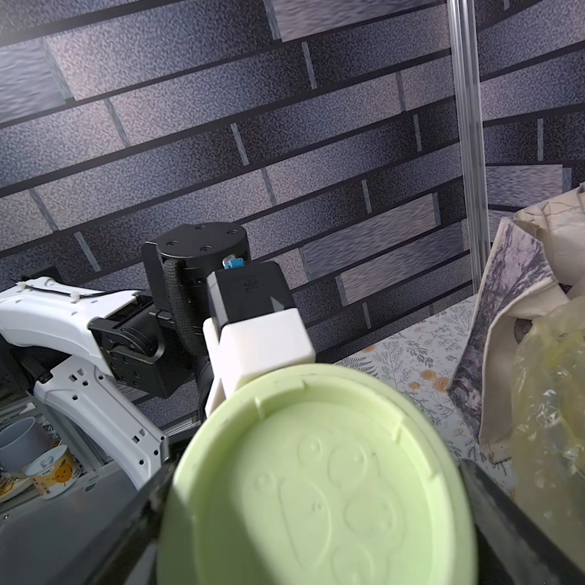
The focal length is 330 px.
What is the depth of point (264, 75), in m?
0.600
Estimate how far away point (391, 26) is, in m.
0.644
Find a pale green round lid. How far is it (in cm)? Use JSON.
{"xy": [316, 492], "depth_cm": 8.4}
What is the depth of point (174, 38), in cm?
54.1
